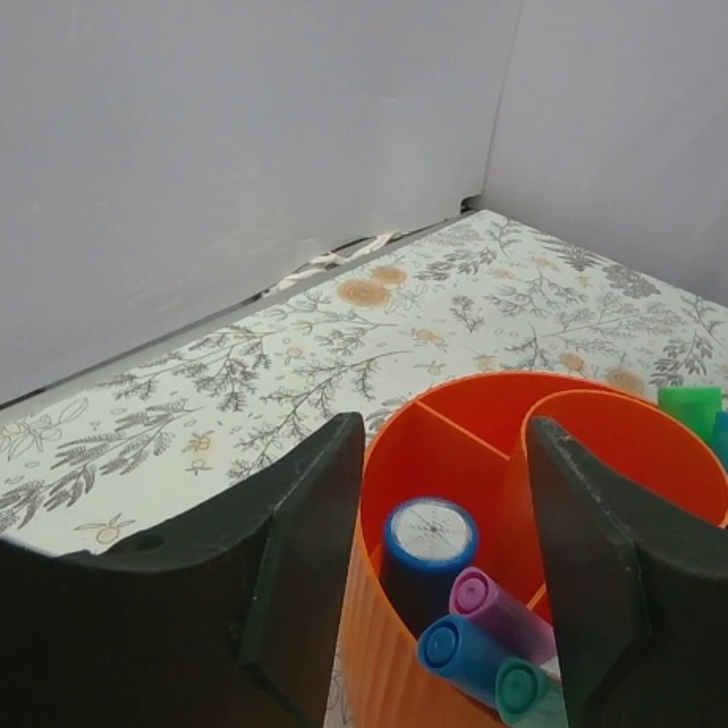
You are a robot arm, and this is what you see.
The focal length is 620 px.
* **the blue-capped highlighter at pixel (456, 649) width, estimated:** 11 millimetres
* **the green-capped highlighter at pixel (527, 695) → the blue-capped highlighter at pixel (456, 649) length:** 17 millimetres
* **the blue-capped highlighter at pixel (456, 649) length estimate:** 17 millimetres
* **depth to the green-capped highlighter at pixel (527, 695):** 123 millimetres
